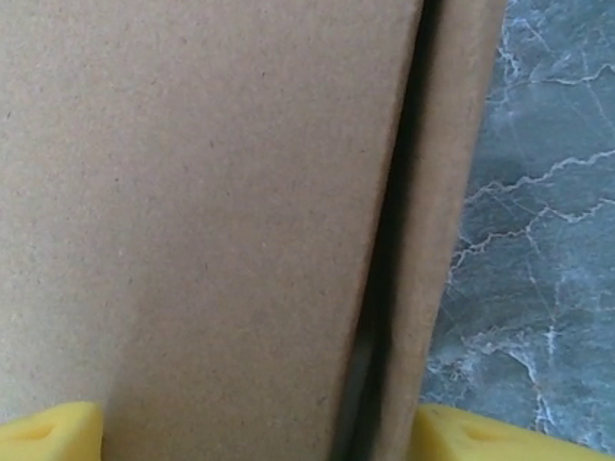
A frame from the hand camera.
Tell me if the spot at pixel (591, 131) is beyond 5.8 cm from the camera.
yes
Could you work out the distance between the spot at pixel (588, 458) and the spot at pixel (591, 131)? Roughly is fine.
~7 cm
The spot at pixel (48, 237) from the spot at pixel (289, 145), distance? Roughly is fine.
Looks like 4 cm.
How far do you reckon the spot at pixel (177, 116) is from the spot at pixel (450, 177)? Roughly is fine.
4 cm or so.
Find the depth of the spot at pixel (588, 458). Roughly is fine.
Looks like 8 cm.
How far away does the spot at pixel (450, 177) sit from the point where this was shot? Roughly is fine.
Roughly 8 cm from the viewpoint.
